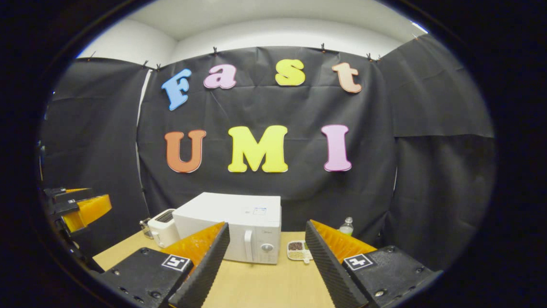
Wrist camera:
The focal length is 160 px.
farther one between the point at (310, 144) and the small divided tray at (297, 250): the point at (310, 144)
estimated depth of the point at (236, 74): 88.1 cm
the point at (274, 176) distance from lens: 89.0 cm
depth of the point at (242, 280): 36.5 cm
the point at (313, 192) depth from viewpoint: 86.1 cm
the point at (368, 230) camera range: 83.2 cm
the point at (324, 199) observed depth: 85.9 cm
